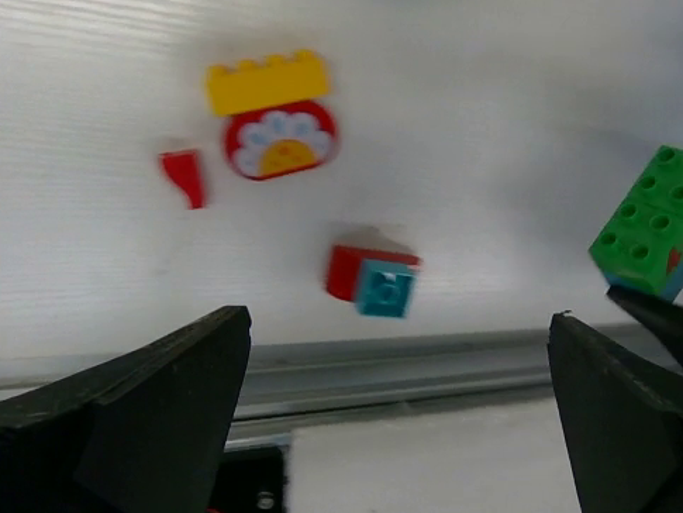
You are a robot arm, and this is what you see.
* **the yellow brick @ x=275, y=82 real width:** 2.1 cm
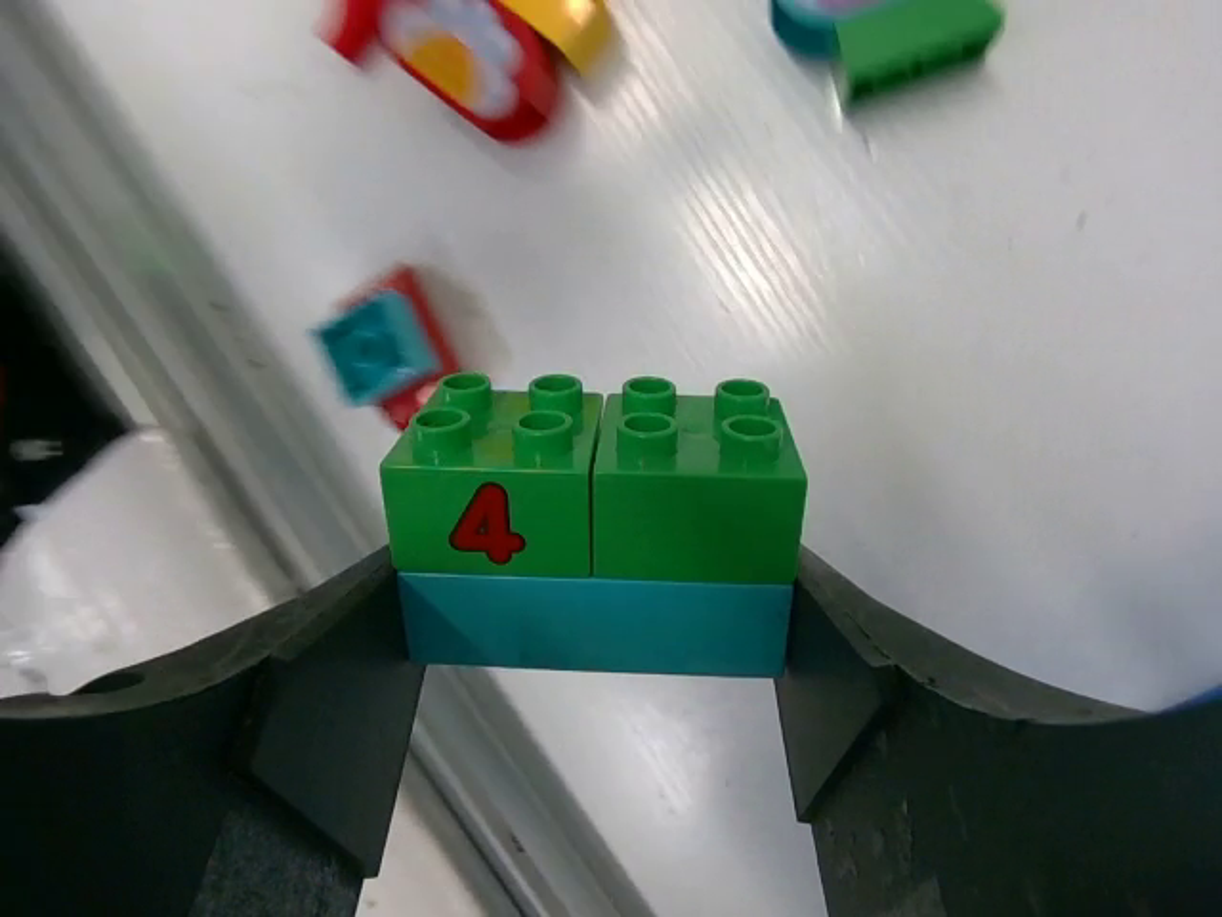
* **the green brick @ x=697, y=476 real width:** 3.0 cm
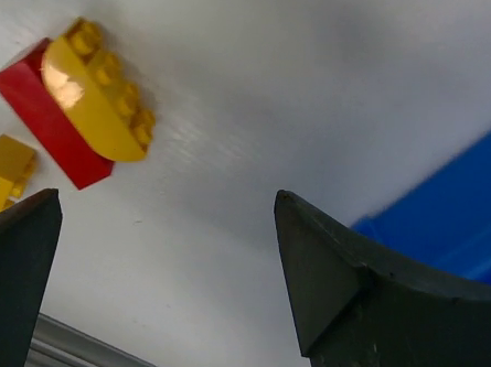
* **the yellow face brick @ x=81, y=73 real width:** 3.1 cm
